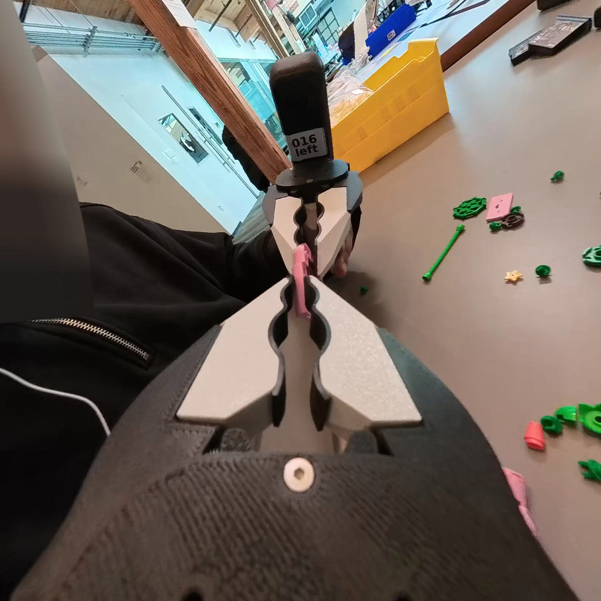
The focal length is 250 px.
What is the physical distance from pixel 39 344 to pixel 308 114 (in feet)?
0.946

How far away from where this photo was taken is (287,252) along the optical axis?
0.611ft

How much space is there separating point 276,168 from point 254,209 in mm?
3270

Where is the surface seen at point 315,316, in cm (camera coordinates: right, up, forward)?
(0.6, -0.7, 10.2)

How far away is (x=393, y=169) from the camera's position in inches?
16.99

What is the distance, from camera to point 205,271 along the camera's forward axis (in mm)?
372

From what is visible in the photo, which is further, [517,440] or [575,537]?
[517,440]

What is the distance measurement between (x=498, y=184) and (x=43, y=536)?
0.455 m

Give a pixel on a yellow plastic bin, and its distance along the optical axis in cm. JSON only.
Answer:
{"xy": [397, 110], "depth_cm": 43.3}

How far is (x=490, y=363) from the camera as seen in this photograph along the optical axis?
0.163m

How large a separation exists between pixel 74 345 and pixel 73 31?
16.242ft

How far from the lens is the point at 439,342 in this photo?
193 mm

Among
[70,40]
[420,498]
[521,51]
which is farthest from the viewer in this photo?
[70,40]

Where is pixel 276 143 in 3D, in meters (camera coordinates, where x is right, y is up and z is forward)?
(-0.180, 1.163, 1.871)

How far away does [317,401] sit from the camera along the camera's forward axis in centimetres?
7.6

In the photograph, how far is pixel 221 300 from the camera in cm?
34.9

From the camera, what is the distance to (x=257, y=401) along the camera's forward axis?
6.8 cm
